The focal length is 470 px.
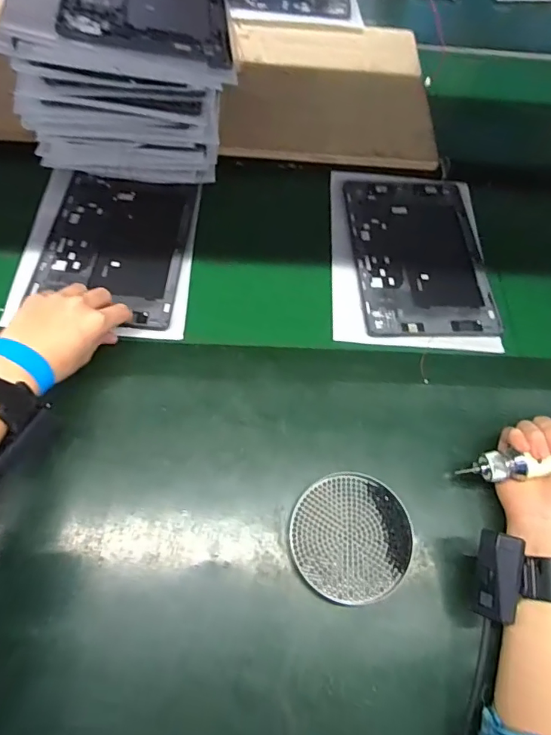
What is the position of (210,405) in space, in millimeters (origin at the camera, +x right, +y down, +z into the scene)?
(-70, 40, 497)

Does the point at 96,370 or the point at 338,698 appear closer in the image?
the point at 338,698

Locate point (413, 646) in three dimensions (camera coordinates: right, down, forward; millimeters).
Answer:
(123, 249, 417)

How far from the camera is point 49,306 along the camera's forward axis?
1.401 feet

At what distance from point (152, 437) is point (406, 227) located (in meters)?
0.426

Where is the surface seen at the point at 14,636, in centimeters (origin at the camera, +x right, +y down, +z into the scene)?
(-21.8, 22.5, 39.1)

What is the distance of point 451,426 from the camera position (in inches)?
19.98

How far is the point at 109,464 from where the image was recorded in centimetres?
47.4

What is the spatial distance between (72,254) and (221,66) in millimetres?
274

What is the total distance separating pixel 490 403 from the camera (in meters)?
0.511

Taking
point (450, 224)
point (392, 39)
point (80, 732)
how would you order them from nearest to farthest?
point (80, 732) → point (450, 224) → point (392, 39)

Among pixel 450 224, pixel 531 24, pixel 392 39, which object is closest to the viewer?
pixel 450 224

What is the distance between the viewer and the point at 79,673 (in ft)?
1.271

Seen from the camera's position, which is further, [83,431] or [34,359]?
[83,431]

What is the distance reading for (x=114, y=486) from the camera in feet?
1.517

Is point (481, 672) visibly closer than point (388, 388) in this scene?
Yes

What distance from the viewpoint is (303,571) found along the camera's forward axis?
42.5 cm

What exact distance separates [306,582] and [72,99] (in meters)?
0.549

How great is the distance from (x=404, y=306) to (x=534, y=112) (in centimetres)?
78.0

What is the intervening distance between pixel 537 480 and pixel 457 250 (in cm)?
31.4

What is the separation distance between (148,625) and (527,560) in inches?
13.24

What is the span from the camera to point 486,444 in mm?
496

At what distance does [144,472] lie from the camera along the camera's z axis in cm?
47.3
